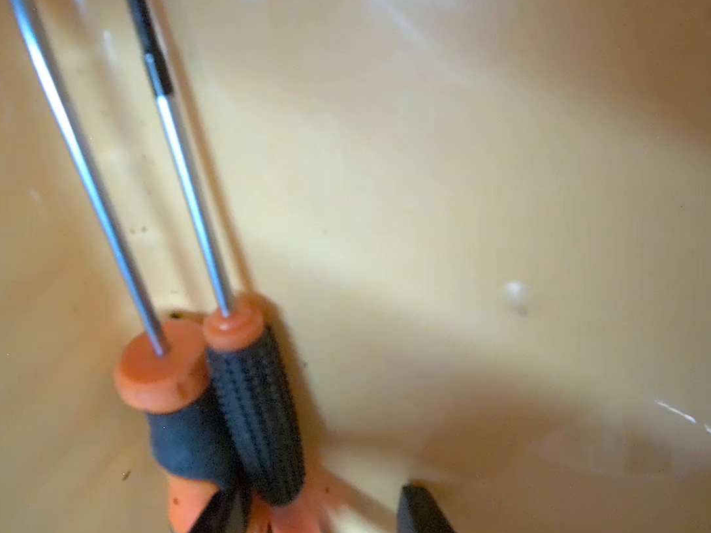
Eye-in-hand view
Can you tell me which is farther away, the slim orange-and-black-handled screwdriver at pixel (256,412) or the shallow yellow plastic storage box at pixel (585,154)?

the slim orange-and-black-handled screwdriver

How much deeper does the thicker orange-and-black screwdriver at pixel (171,383) sit in the image than the point at (676,44)?

0.032 m

What distance separates the point at (447,332) from the camera?

0.076 m

Who's closer to the camera, the point at (254,92) or the point at (76,288)?

the point at (254,92)

What is the depth value of the point at (39,269)?

0.083 m

What's the camera depth reading for the point at (13,273)?

0.078 m

